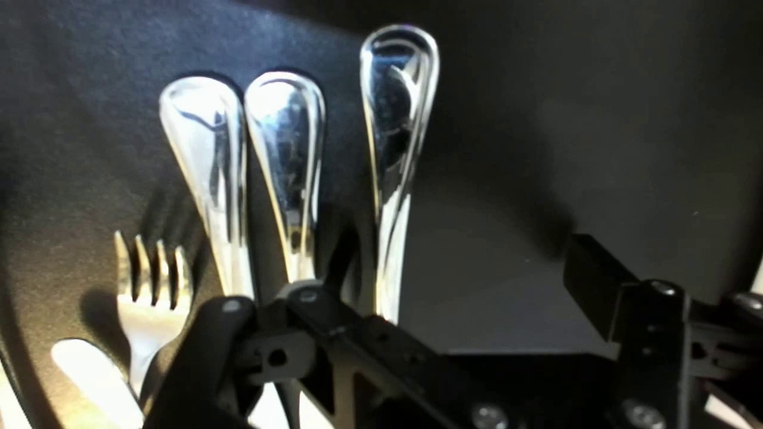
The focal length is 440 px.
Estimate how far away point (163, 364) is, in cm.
17.6
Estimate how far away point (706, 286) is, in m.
0.183
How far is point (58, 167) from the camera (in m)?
0.134
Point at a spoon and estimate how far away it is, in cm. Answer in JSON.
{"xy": [398, 51], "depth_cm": 12.6}
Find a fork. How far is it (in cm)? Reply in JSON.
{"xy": [152, 320], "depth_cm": 16.3}
